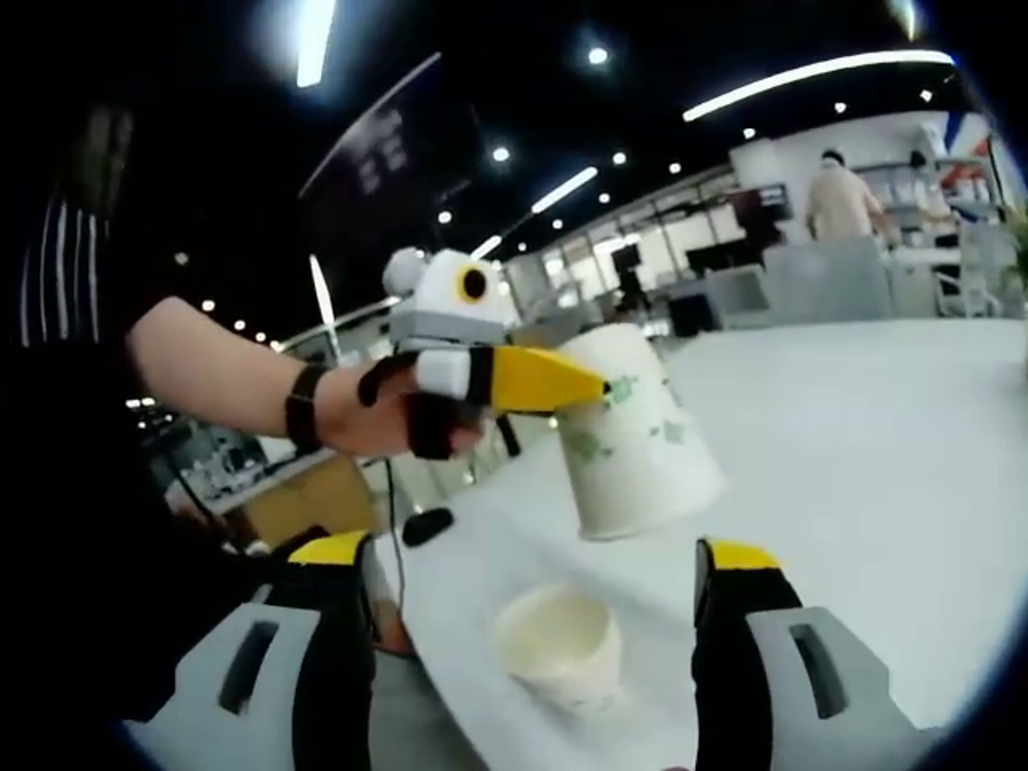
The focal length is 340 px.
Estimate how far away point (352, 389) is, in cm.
22.6
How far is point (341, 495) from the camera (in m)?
1.684
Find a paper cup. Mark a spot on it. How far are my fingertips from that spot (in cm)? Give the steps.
Where the fingertips would meet: pixel (560, 530), depth: about 12.8 cm
Paper cup: pixel (644, 473), depth: about 13.0 cm
Ahead = object depth - fingertip depth = 13.0 - 12.8 = 0.2 cm
Right of the fingertips: about 3.4 cm
Down from the fingertips: about -2.2 cm
Distance = sqrt(ahead^2 + right^2 + down^2) = sqrt(0.2^2 + 3.4^2 + (-2.2)^2) = 4.1 cm
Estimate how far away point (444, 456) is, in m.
0.255
